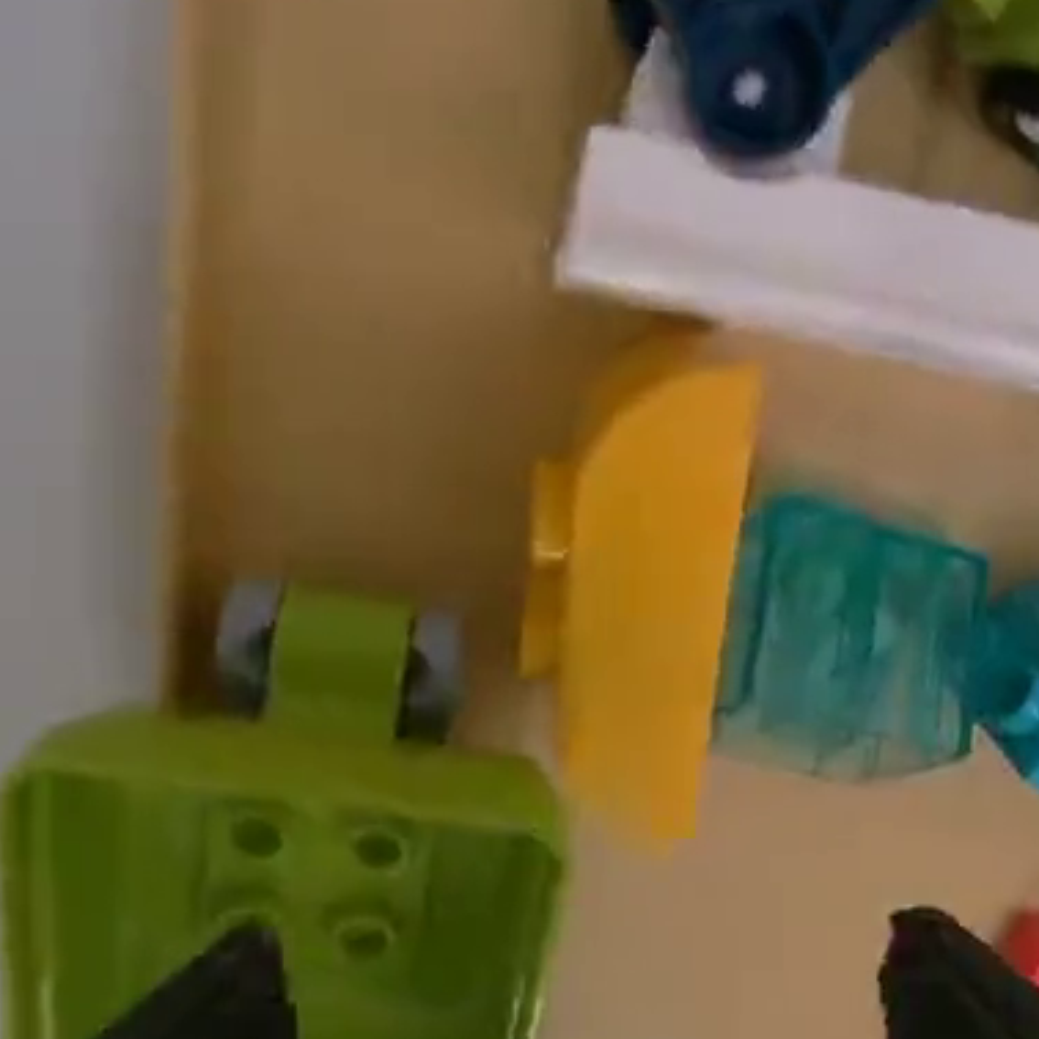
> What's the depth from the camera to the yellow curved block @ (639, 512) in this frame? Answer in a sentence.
The distance between the camera and the yellow curved block @ (639, 512) comes out to 5 inches.
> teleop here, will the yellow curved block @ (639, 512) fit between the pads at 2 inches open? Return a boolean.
True
